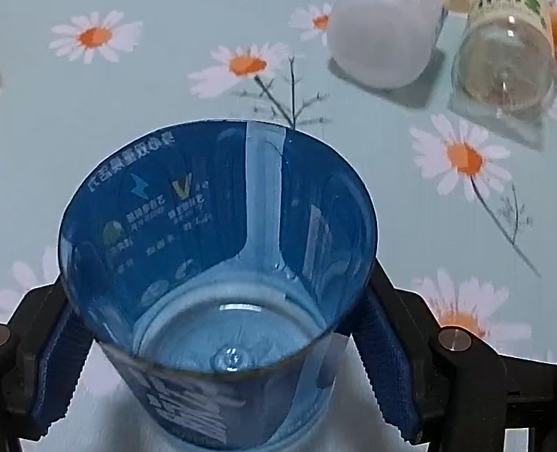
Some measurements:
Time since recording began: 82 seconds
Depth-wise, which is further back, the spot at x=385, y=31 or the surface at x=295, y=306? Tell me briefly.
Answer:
Looks like the spot at x=385, y=31.
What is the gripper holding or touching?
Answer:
a blue plastic cup
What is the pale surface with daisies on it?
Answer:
a tablecloth
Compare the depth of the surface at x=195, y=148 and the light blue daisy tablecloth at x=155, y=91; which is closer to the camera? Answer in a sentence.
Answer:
The surface at x=195, y=148 is the nearer one.
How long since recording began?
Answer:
82 seconds
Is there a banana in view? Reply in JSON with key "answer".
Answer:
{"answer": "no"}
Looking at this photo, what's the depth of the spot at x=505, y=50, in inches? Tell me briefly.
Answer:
8.8 inches or so.
